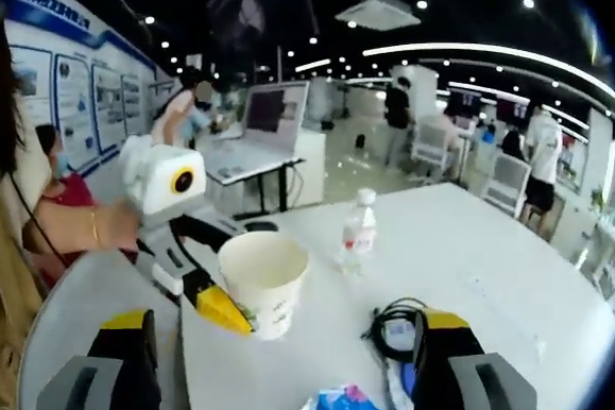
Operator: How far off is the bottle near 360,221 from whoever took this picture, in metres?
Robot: 0.373 m
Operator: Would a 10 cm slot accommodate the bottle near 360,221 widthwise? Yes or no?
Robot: yes
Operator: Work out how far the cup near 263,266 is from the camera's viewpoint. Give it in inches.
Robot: 6.9 in
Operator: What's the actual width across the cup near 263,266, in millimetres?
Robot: 58 mm
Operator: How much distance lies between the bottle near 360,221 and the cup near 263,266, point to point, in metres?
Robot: 0.248 m
